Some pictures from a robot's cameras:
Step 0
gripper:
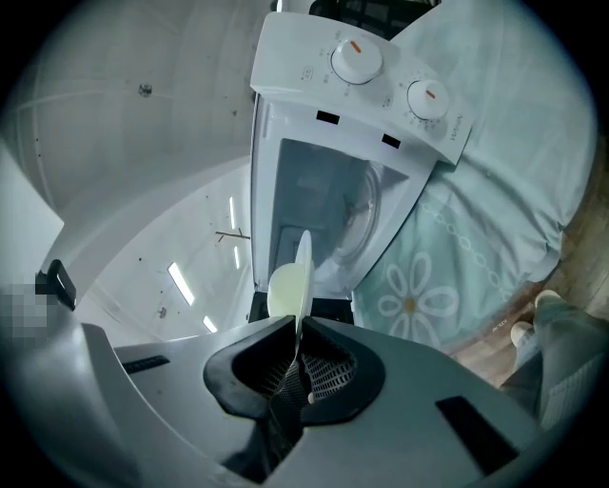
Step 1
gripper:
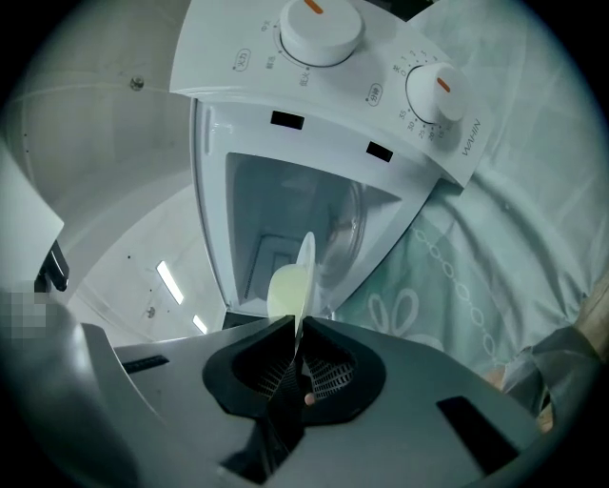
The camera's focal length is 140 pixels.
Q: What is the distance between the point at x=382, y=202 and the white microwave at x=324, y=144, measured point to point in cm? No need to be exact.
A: 11 centimeters
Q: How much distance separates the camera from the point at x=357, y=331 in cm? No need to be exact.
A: 8 centimeters
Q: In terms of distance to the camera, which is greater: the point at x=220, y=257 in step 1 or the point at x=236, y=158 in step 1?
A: the point at x=220, y=257 in step 1
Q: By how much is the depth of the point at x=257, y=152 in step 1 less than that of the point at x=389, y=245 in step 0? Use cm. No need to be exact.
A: 15 centimeters
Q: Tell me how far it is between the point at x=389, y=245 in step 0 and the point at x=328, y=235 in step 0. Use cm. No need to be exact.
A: 23 centimeters
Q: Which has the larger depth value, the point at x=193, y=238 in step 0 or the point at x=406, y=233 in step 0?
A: the point at x=193, y=238 in step 0
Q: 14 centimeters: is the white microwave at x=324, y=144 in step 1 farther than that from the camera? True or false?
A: false
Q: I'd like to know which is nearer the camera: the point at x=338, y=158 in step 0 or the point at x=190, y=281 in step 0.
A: the point at x=338, y=158 in step 0
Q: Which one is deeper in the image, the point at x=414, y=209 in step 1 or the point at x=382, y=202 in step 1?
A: the point at x=382, y=202 in step 1
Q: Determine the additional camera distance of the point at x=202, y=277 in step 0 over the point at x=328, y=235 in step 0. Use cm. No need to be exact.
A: 314 centimeters
